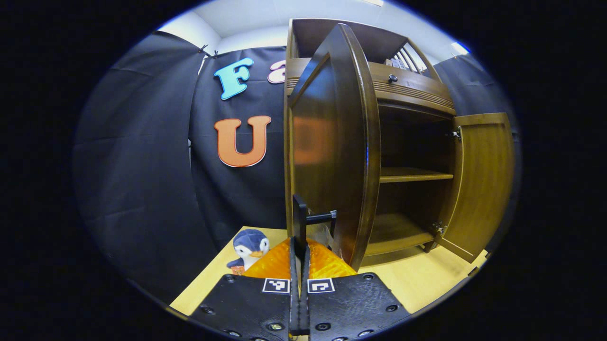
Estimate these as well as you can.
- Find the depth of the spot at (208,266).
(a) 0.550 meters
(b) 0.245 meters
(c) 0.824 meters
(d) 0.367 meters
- d
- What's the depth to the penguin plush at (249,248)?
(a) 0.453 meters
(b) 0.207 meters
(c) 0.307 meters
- c
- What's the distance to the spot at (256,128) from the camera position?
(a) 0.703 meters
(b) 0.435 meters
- a
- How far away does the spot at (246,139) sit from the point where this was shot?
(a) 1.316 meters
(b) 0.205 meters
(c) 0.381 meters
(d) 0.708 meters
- d
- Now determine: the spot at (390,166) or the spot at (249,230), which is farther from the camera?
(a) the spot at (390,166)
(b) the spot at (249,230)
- a
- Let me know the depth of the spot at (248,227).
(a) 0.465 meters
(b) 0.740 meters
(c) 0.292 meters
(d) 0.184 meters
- b
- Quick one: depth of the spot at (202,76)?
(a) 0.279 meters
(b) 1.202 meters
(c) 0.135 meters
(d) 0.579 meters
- d
